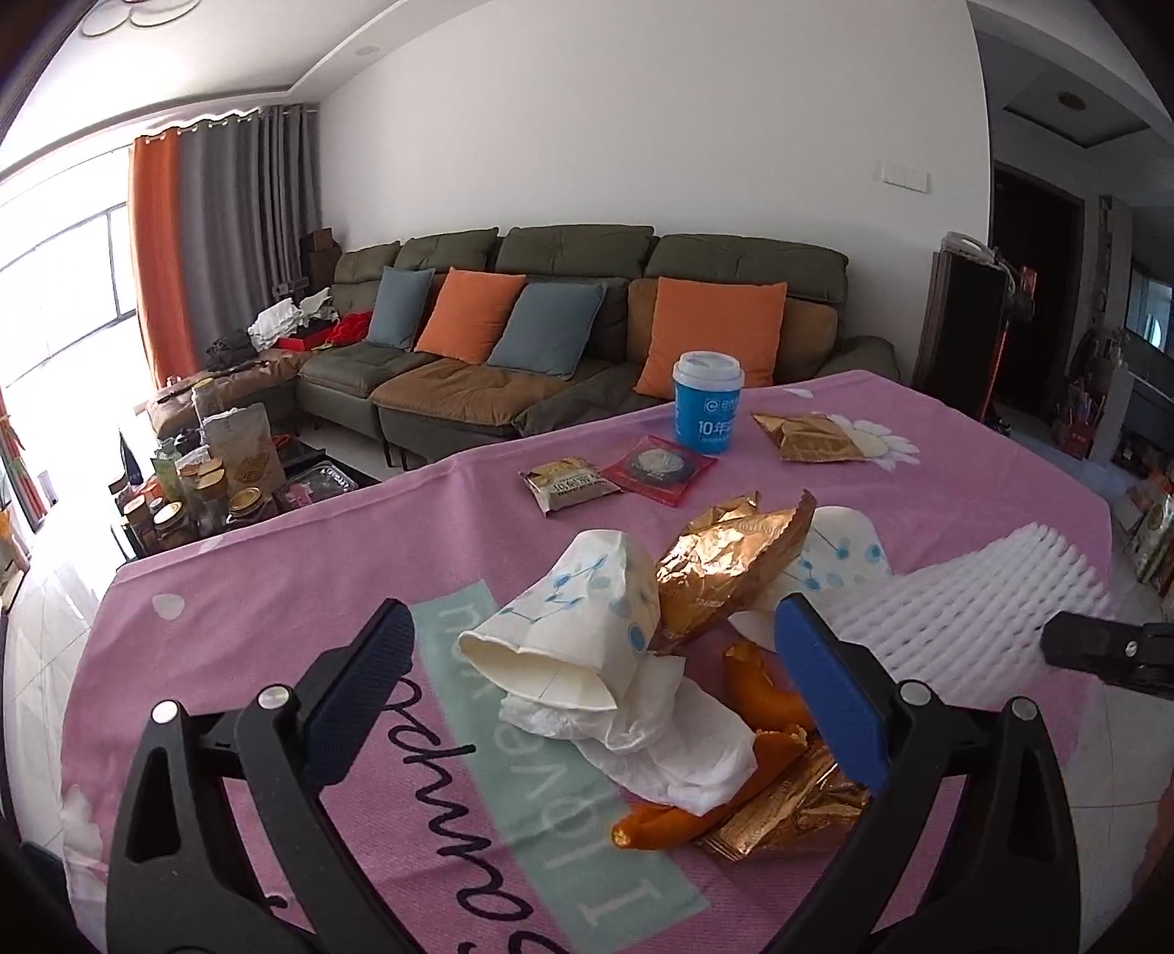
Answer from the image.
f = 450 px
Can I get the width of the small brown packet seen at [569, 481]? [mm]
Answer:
approximately 51 millimeters
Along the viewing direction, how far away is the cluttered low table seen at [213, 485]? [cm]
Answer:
approximately 66.3 centimeters
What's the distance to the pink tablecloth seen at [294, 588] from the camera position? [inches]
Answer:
approximately 8.9 inches
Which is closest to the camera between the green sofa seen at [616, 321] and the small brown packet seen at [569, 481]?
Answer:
the small brown packet
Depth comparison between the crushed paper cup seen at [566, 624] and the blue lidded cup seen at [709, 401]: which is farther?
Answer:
the blue lidded cup
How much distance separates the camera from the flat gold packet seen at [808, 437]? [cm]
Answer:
approximately 36.6 centimeters
